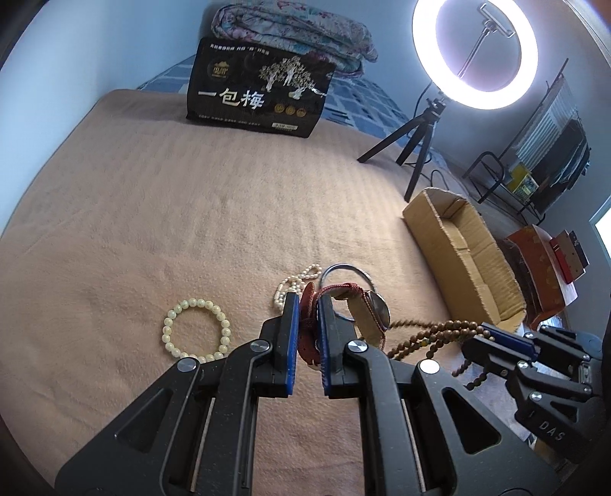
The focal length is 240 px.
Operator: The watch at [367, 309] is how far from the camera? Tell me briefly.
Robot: The watch at [367, 309] sits 13.7 centimeters from the camera.
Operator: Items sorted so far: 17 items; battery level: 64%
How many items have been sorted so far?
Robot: 17 items
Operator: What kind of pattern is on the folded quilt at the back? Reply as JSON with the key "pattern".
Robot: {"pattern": "floral"}
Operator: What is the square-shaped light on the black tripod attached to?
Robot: The light on the black tripod is actually ring-shaped, not square.
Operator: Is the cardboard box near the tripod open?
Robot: Yes, it's open.
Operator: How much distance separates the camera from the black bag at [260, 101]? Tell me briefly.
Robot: Relative to the camera, the black bag at [260, 101] sits at a depth of 33.6 centimeters.
